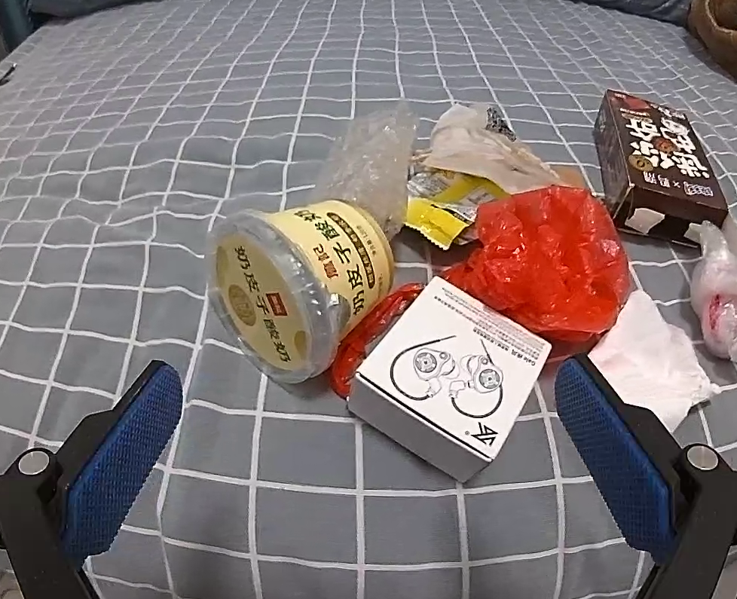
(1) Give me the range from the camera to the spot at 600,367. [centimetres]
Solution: It's 23.3 centimetres away.
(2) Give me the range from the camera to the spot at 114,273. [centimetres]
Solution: It's 28.0 centimetres away.
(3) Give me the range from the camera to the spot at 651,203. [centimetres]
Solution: It's 28.2 centimetres away.
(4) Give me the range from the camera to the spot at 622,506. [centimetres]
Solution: It's 7.8 centimetres away.
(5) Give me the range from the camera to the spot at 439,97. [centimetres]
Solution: It's 44.0 centimetres away.
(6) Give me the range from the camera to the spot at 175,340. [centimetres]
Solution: It's 25.2 centimetres away.
